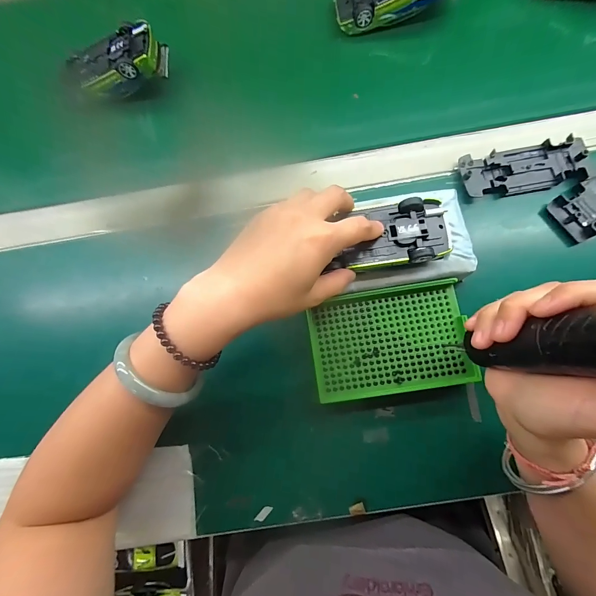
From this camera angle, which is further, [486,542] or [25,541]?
[486,542]

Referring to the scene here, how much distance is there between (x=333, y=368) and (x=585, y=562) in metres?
0.229

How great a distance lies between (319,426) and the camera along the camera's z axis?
28.1 centimetres

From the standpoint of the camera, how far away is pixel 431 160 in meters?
0.318

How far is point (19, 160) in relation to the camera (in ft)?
2.322

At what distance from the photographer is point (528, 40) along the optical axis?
1.202 ft

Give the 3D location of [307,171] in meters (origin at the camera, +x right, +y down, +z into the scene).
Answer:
(0.010, -0.135, 0.325)

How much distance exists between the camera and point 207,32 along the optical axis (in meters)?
0.504

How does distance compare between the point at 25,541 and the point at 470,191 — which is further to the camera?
the point at 470,191

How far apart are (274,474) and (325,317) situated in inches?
5.90

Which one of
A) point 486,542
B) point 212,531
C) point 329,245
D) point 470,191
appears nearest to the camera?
point 329,245

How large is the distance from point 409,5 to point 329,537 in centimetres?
54.7

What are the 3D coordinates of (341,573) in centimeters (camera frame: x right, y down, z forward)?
(2.6, 16.5, 18.3)

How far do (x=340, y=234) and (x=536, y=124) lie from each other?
0.284 m

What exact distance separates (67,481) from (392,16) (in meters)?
0.535

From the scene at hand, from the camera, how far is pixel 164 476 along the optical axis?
0.301 metres

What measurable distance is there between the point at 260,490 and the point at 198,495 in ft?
0.185

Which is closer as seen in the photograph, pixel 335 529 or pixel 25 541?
pixel 25 541

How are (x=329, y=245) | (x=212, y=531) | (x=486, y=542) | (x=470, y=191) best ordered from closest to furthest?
(x=329, y=245)
(x=212, y=531)
(x=470, y=191)
(x=486, y=542)

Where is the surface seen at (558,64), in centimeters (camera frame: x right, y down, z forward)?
(30.3, -27.2, 35.5)

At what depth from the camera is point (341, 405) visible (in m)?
0.280

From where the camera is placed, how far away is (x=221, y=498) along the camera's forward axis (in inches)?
10.84

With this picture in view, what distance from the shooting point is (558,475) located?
0.195 m
